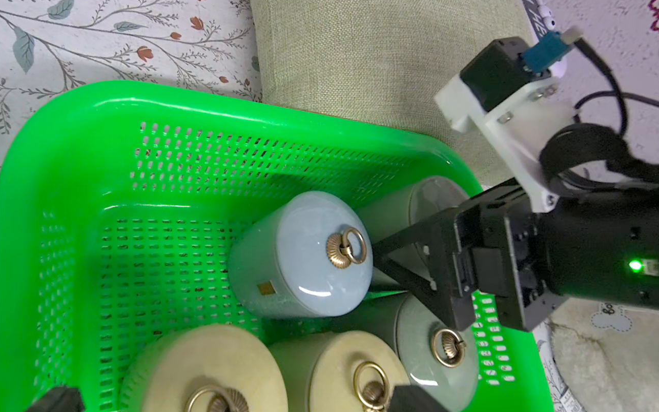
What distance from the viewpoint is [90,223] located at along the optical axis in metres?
0.214

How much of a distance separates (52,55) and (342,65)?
0.775 ft

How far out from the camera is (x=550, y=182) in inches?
8.32

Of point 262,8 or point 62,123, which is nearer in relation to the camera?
point 62,123

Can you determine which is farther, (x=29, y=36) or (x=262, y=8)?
(x=262, y=8)

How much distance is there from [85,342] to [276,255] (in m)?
0.136

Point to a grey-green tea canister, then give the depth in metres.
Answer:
(431, 198), 0.279 metres

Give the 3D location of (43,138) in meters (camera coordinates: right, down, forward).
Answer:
(-0.137, -0.031, 0.140)

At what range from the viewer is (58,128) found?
0.479 ft

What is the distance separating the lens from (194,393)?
146 mm

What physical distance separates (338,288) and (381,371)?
0.050 metres

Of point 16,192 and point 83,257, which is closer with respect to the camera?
point 16,192

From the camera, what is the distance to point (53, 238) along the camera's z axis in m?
0.157

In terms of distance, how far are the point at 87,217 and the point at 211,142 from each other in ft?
0.335

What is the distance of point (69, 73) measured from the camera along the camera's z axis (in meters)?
0.241

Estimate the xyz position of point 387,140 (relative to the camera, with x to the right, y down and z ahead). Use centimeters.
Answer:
(4.3, -4.9, 29.5)

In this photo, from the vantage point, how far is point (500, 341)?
13.12 inches

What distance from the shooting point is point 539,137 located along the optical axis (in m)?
0.217
